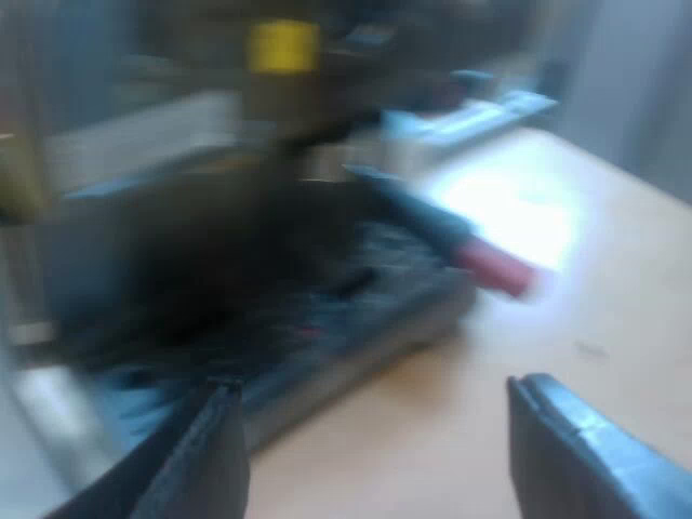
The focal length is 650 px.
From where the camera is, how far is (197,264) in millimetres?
477

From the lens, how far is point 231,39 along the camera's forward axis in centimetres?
26.8

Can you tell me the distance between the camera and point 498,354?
0.527m

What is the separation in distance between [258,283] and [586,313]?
0.285 meters

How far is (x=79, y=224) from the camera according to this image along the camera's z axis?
0.391 metres

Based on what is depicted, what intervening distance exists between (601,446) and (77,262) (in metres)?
0.379

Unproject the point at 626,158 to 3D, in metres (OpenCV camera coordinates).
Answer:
(0.591, -0.256, 1.437)

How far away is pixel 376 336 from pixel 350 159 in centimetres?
15.3

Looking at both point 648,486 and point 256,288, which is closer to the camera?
point 648,486

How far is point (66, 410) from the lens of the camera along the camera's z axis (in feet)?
1.299

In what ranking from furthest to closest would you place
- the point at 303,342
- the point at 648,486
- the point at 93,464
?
the point at 303,342, the point at 93,464, the point at 648,486

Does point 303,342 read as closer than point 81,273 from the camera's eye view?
No

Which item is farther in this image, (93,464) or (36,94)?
(93,464)

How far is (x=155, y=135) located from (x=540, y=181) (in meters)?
0.544

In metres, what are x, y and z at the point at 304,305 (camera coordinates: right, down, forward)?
(-0.037, 0.021, 0.474)

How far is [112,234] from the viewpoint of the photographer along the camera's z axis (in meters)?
0.412

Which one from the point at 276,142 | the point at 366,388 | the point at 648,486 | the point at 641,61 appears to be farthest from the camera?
the point at 641,61

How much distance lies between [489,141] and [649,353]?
34.7cm

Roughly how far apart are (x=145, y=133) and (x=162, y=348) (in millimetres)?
203

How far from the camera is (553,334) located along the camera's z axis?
0.548 m

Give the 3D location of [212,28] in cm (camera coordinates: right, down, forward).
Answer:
(-5.6, -9.7, 26.0)

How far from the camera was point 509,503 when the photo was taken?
1.407ft

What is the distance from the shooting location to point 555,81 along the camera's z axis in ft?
3.410
